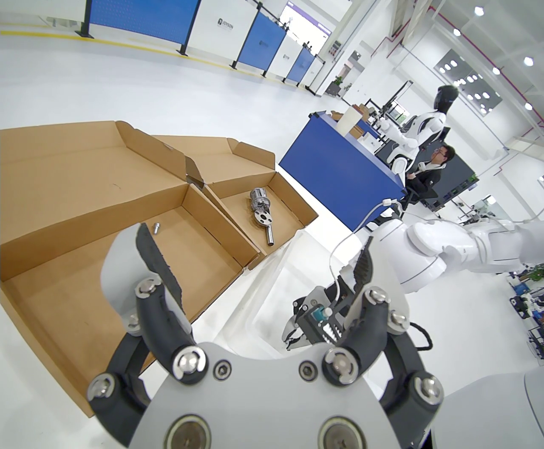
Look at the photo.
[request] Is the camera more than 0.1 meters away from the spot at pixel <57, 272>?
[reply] Yes
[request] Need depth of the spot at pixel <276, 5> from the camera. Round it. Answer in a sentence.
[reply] The image puts the spot at pixel <276, 5> at a depth of 3.7 meters.
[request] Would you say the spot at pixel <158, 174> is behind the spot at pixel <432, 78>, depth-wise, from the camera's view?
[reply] No
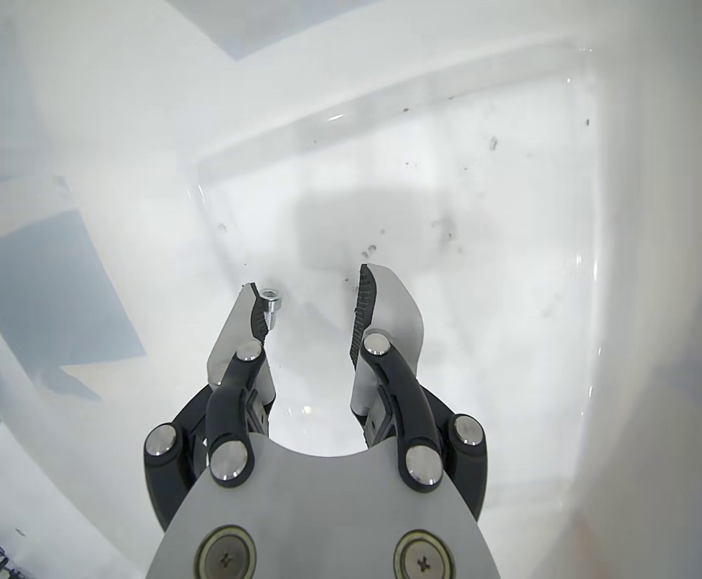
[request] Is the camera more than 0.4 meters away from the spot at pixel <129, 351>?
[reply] No
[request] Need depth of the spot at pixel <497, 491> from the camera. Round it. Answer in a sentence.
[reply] The image puts the spot at pixel <497, 491> at a depth of 0.2 meters.
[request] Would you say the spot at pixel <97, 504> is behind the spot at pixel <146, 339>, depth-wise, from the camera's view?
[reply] Yes
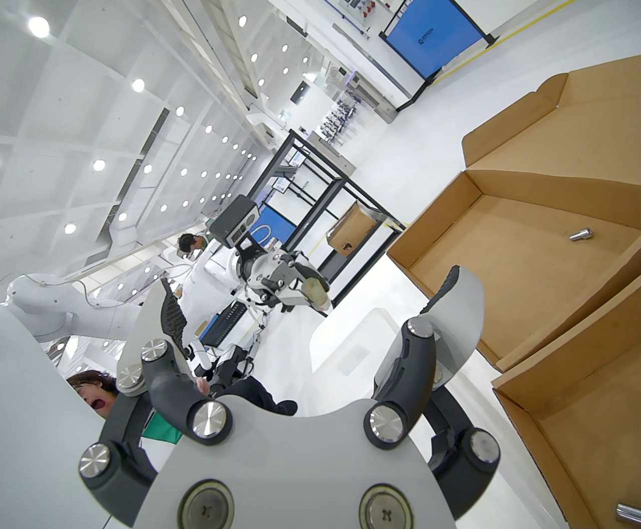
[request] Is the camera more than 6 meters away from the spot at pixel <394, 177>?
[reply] No
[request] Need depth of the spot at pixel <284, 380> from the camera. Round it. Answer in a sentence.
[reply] The image puts the spot at pixel <284, 380> at a depth of 2.2 meters.
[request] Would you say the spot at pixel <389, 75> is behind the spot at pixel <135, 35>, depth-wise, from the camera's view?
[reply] Yes
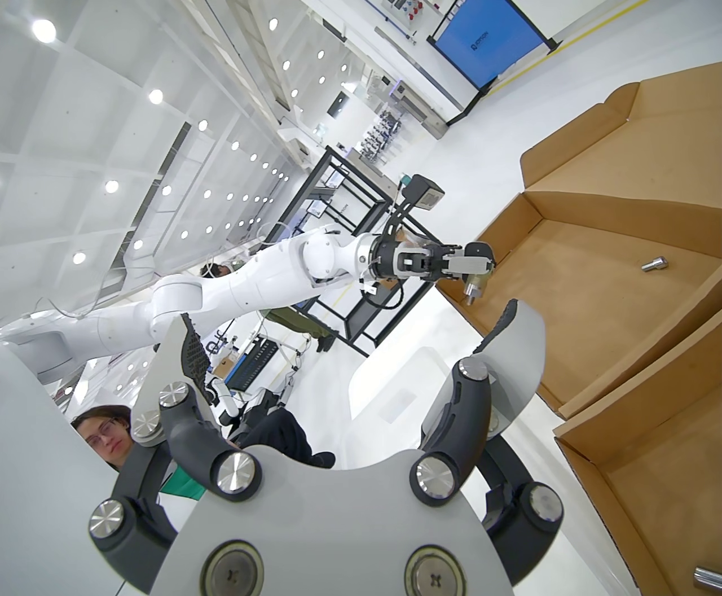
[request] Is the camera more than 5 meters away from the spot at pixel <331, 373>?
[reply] No
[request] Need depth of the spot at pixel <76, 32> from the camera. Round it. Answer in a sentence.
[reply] The image puts the spot at pixel <76, 32> at a depth of 2.1 meters.
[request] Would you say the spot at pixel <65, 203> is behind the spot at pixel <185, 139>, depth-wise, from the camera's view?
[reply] No
